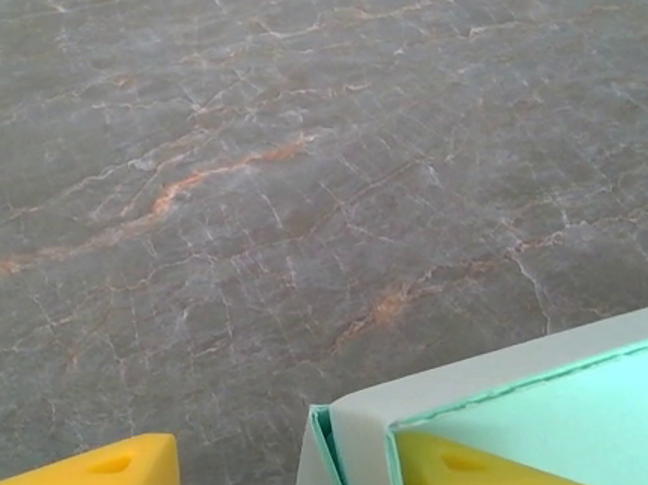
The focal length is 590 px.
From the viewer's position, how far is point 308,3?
1.250 feet

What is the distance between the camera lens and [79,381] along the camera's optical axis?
21.3cm

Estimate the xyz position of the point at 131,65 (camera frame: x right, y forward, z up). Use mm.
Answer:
(-111, 335, 103)

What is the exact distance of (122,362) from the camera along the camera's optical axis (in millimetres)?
219

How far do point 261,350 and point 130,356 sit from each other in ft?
0.17

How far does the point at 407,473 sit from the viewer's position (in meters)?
0.08

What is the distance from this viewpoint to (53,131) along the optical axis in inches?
11.71

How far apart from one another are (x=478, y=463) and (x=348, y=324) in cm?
15.4

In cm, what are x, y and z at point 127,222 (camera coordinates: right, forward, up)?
(-8.9, 26.2, 0.9)

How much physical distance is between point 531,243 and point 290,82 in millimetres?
155

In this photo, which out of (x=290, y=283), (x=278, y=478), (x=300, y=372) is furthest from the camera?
(x=290, y=283)

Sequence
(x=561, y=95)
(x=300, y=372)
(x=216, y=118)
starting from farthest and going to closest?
(x=561, y=95)
(x=216, y=118)
(x=300, y=372)

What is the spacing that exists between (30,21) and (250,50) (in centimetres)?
14.5

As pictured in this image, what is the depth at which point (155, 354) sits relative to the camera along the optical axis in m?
0.22

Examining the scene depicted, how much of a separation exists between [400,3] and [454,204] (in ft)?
0.57

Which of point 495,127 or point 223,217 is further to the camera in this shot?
point 495,127

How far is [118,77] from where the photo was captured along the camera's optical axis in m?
0.33

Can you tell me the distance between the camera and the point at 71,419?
0.671 feet

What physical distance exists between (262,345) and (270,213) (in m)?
0.07

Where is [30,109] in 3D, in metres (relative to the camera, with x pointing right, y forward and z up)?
(-0.158, 0.308, 0.072)

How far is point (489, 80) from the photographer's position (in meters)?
0.34

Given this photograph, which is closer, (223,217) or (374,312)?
(374,312)
